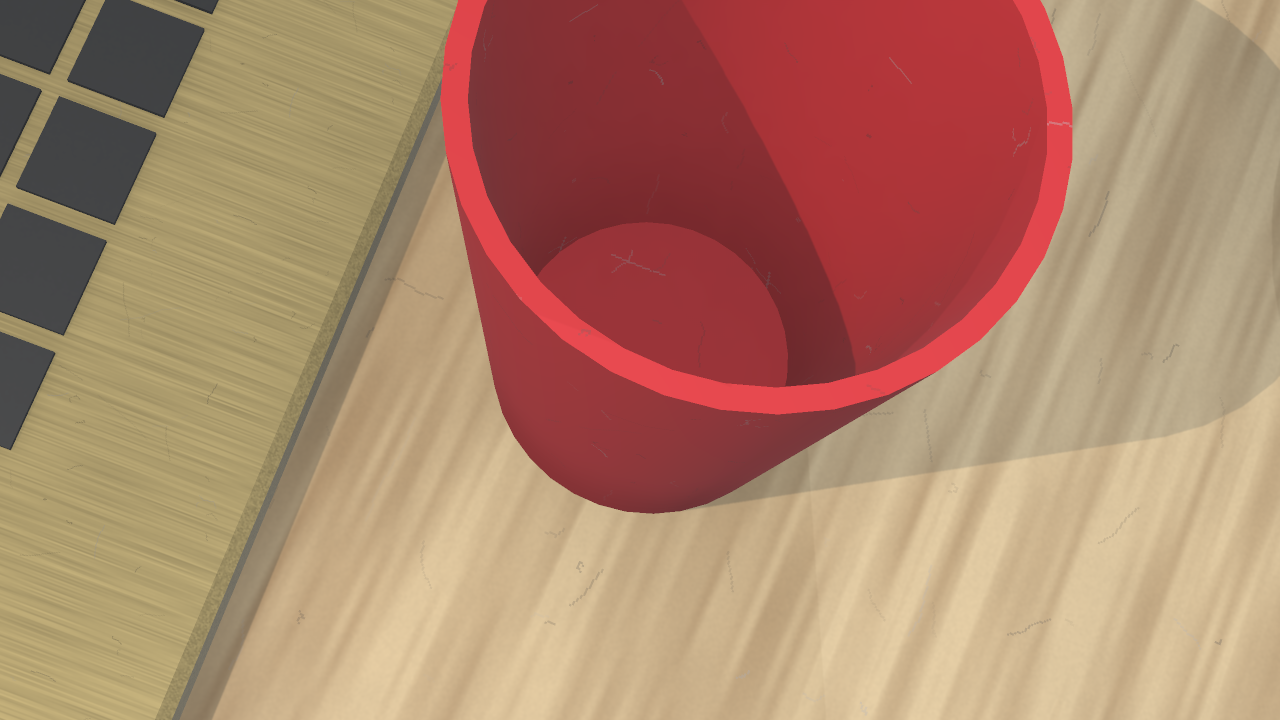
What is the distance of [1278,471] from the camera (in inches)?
13.71

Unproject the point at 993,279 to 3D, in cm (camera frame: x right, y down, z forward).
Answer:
(4.0, -0.9, 23.8)

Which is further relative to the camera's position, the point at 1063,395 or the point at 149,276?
the point at 1063,395

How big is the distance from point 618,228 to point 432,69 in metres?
0.039

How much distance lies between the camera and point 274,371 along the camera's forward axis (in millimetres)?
321

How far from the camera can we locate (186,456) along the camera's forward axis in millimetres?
316

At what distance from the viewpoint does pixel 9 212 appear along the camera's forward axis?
1.056 ft

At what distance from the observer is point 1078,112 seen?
0.361m

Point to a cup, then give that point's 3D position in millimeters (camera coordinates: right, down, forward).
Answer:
[740,217], at (16, -22, 333)

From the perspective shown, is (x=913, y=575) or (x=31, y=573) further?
(x=913, y=575)

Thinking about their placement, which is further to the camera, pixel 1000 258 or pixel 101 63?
pixel 101 63

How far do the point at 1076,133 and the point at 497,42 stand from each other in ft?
0.471

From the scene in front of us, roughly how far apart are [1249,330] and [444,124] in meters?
0.175

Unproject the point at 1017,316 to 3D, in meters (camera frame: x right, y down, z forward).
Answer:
(0.063, -0.007, 0.350)

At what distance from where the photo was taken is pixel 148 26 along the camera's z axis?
33.3 centimetres

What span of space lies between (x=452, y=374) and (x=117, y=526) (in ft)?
0.189

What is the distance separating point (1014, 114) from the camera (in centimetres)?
25.0

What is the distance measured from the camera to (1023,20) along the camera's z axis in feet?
0.800
